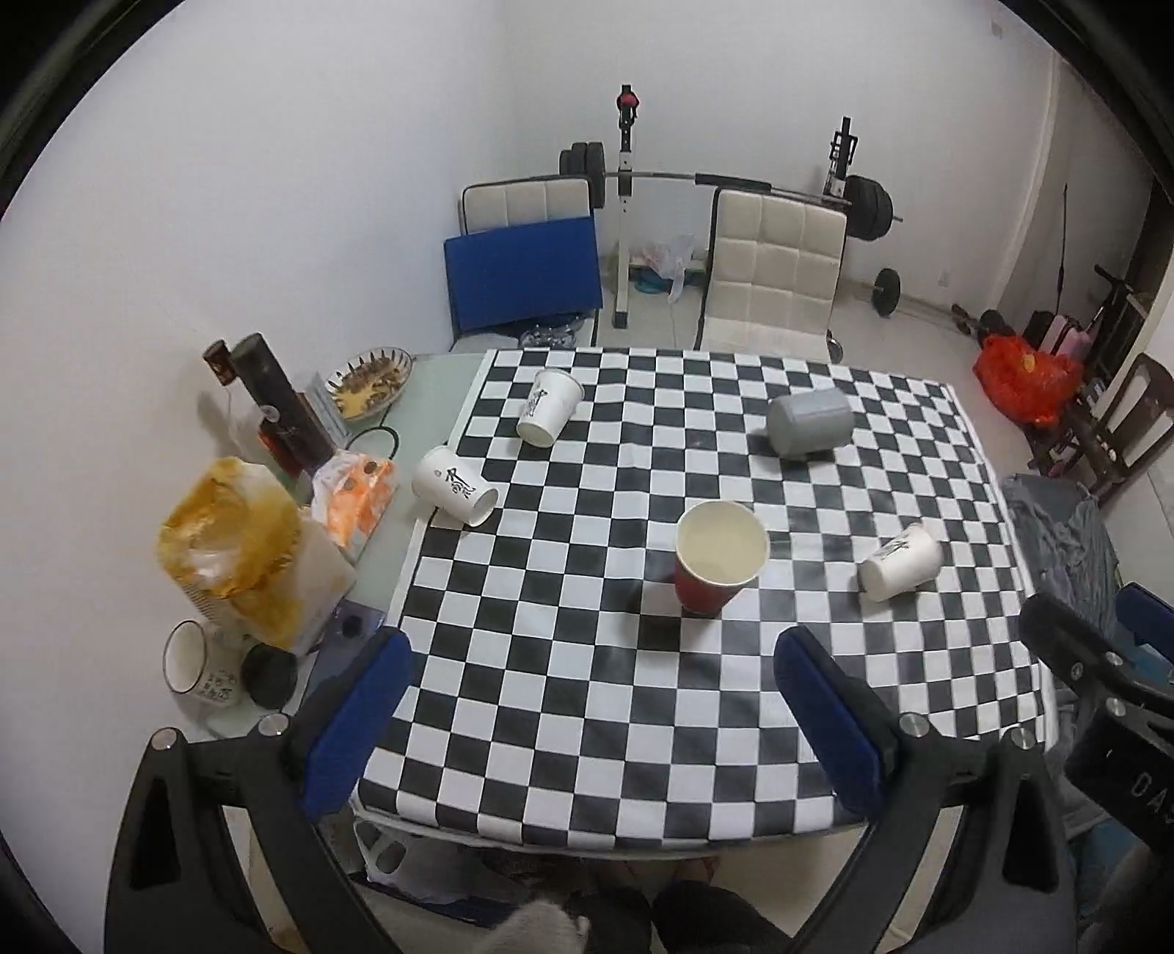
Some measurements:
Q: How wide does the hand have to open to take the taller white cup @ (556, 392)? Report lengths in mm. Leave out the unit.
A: 61
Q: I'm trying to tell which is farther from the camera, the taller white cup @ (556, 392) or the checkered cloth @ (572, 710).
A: taller white cup
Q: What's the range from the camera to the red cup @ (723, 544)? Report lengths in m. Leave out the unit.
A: 0.401
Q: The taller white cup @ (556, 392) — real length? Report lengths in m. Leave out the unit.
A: 0.108
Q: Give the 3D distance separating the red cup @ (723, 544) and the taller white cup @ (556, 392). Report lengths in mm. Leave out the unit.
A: 311
